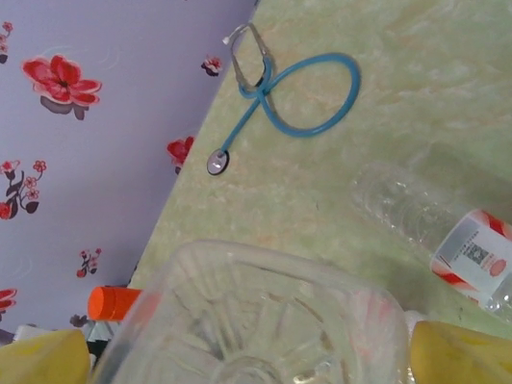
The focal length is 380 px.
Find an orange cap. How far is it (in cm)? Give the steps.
Pixel: (114, 302)
Edge pixels: (113, 321), (115, 287)
Size in the image = sqrt((115 - 113)**2 + (321 - 287)**2) = 34 px
True size ~ 5.1 cm
Depth = focal length * true size / size in the image = 380 * 5.1 / 34 = 57.0 cm
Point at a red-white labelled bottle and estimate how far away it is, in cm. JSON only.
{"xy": [479, 254], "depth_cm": 27.3}
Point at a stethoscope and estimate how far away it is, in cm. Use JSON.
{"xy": [306, 100], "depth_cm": 51.5}
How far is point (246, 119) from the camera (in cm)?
59.2
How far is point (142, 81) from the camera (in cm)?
66.2
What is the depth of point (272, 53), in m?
0.59
